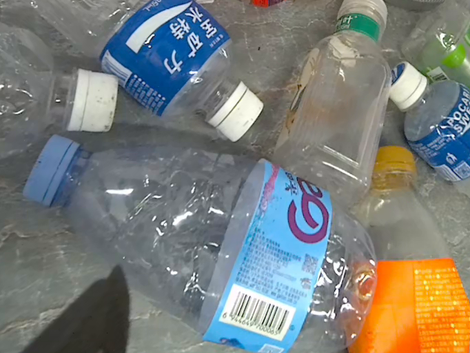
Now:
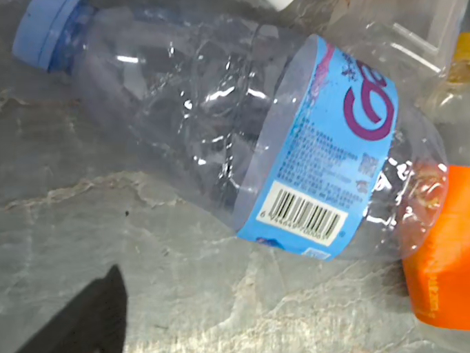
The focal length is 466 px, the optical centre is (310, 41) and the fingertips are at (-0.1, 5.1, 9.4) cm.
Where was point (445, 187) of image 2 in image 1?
[375, 279]
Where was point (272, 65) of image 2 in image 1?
[229, 186]
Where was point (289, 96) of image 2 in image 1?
[243, 211]
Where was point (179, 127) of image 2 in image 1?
[153, 245]
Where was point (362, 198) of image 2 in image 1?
[306, 294]
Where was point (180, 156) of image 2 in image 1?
[155, 270]
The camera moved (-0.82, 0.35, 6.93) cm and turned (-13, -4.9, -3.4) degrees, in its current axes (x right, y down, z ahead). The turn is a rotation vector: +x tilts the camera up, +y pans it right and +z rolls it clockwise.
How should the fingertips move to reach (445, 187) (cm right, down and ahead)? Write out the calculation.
Same point in image 1: (375, 279)
Lens distortion: small
Without the rotation = (375, 279) rotated by (13, 4.9, 3.4) degrees = (399, 164)
Disparity in x = 399 − 445 = -46 px
Pixels from centre = 399 − 310 = 89 px
Depth = (focal length × move right − pixels from centre × move ahead) / disparity = (466 × (-0.82) − 89 × 6.93) / (-46) = (-382.12 − 616.77) / (-46) = -998.89 / (-46) = 21.7 cm
Right of the camera ≈ 6.3 cm
Down from the camera ≈ 6.4 cm
From the fingertips = (right, down, depth) − fingertips = (6.3, 6.4, 21.7) − (-0.1, 5.1, 9.4) = (6.4, 1.3, 12.3) cm
Between the fingers? no
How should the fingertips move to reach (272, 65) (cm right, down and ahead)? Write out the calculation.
Same point in image 1: (229, 186)
Lens distortion: small
Without the rotation = (229, 186) rotated by (13, 4.9, 3.4) degrees = (267, 71)
Disparity in y = 71 − 65 = 6 px, too small to triangulate
Estimated depth ≈ 20.1 cm
Right of the camera = (x − centre x) × depth / focal length = (272 − 310) × 20.1 / 466 = -1.6 cm
Down from the camera = (y − centre y) × depth / focal length = (65 − 41) × 20.1 / 466 = 1.0 cm
From the fingertips = (right, down, depth) − fingertips = (-1.6, 1.0, 20.1) − (-0.1, 5.1, 9.4) = (-1.5, -4.1, 10.7) cm
Between the fingers? no
